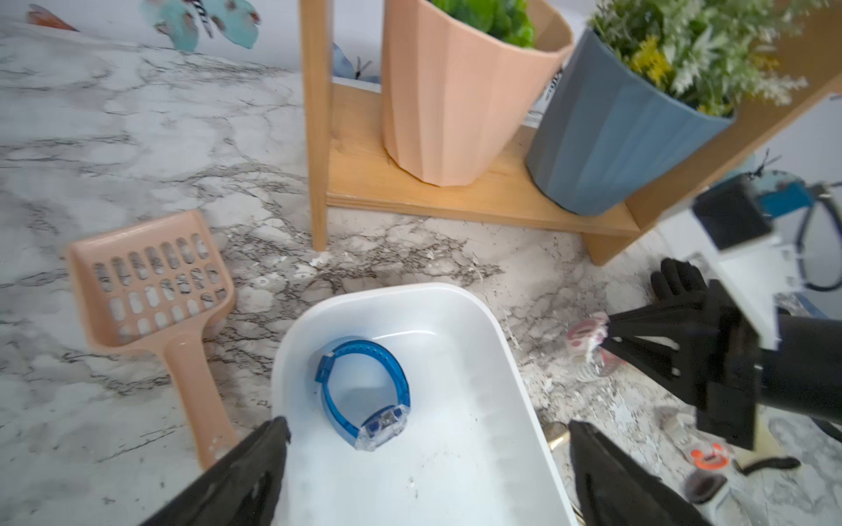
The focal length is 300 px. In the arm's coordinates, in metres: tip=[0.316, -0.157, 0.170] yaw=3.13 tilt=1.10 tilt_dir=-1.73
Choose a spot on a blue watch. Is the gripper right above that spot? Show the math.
Blue watch: pixel (364, 396)
Where the gripper would land: (365, 464)
Gap right in the image ≈ -0.006 m
Gap up in the image ≈ 0.044 m
Image right, in the arm's axes = (cos(yaw), sin(yaw)) = (cos(3.13), sin(3.13)) = (-1.000, 0.012)
Image up, in the arm's axes = (-sin(yaw), cos(yaw)) = (-0.012, -1.000)
Move = gap right × image right + gap up × image up = -0.006 × (-1.000, 0.012) + 0.044 × (-0.012, -1.000) = (0.005, -0.044) m
Target = tip + move = (0.316, -0.157) + (0.005, -0.044) = (0.321, -0.201) m
Length of the move = √(0.005² + (-0.044)²) = 0.044 m
Lined up (within 0.02 m)? 0.044 ≥ 0.02, so no
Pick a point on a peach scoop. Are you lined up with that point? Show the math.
Peach scoop: pixel (150, 292)
Where the gripper would land: (365, 464)
Gap right in the image ≈ -0.183 m
Gap up in the image ≈ 0.107 m
Image right, in the arm's axes = (cos(yaw), sin(yaw)) = (cos(3.13), sin(3.13)) = (-1.000, 0.012)
Image up, in the arm's axes = (-sin(yaw), cos(yaw)) = (-0.012, -1.000)
Move = gap right × image right + gap up × image up = -0.183 × (-1.000, 0.012) + 0.107 × (-0.012, -1.000) = (0.182, -0.109) m
Target = tip + move = (0.316, -0.157) + (0.182, -0.109) = (0.498, -0.266) m
Length of the move = √(0.182² + (-0.109)²) = 0.212 m
Lined up (within 0.02 m)? 0.212 ≥ 0.02, so no
